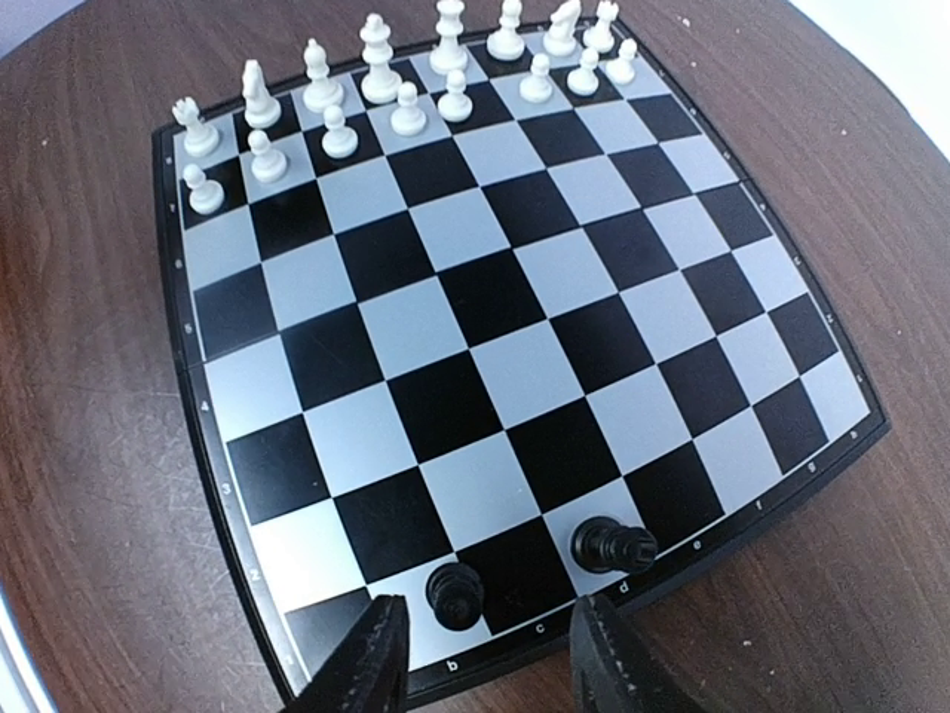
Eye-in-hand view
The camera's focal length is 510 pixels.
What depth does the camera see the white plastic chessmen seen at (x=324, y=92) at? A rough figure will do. It's roughly 206 mm from the lens.
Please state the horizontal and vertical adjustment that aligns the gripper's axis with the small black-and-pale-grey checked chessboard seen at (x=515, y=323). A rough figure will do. In the gripper frame, pointing the fingers straight at the small black-and-pale-grey checked chessboard seen at (x=515, y=323) calls for a shift of 10 mm to the right and 23 mm up.
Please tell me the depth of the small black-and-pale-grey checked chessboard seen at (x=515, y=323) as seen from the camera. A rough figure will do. The small black-and-pale-grey checked chessboard sits about 184 mm away.
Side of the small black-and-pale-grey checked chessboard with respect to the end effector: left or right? Right for the small black-and-pale-grey checked chessboard.
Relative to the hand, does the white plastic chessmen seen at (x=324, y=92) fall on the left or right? For the white plastic chessmen seen at (x=324, y=92), it's left.
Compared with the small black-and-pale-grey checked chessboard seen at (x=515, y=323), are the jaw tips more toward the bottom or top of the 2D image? The jaw tips are nearer the bottom of the 2D image than the small black-and-pale-grey checked chessboard seen at (x=515, y=323).
